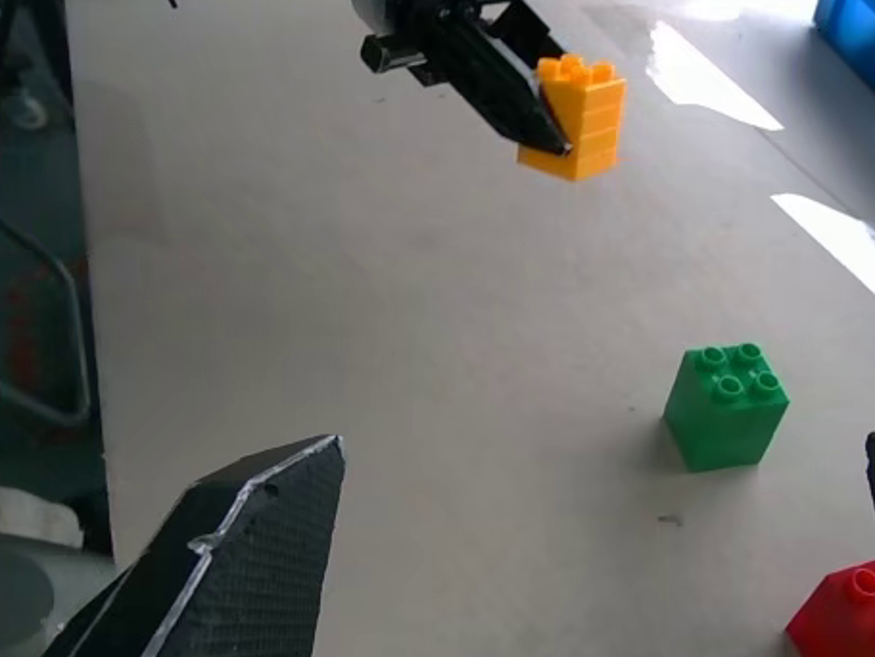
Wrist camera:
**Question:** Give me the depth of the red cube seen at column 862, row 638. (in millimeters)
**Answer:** 217 mm

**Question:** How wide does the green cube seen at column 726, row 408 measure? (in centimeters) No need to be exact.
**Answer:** 5 cm

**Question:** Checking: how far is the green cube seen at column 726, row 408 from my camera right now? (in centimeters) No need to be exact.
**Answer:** 27 cm

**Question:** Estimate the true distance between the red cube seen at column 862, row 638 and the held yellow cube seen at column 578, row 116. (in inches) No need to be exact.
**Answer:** 8 in

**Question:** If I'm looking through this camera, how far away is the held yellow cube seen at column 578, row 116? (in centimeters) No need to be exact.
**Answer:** 28 cm

